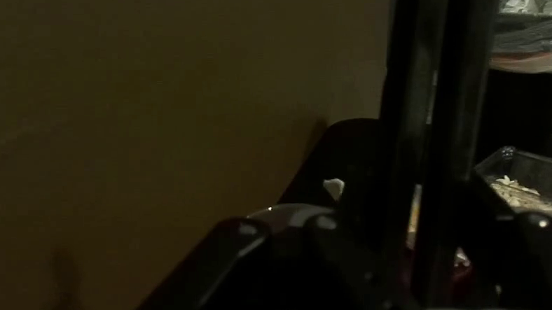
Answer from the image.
[request] How long would a straight line from the spot at [58, 183] to the spot at [136, 127] be? Answer in m. Number only.
[reply] 0.087
[request] How long would a straight line from the spot at [352, 116] to the spot at [218, 144] be? Answer in m. Number only.
[reply] 0.671
[request] How long would a straight line from the spot at [343, 41] to the spot at [210, 81] be? Answer in m. Number only.
[reply] 0.533
[request] Of the two, the spot at [218, 144] and the spot at [352, 116], which is closest to the camera?
[reply] spot at [218, 144]
[request] For this image, is the spot at [210, 81] less than 0.3 m away from the camera? True or false?
[reply] False.
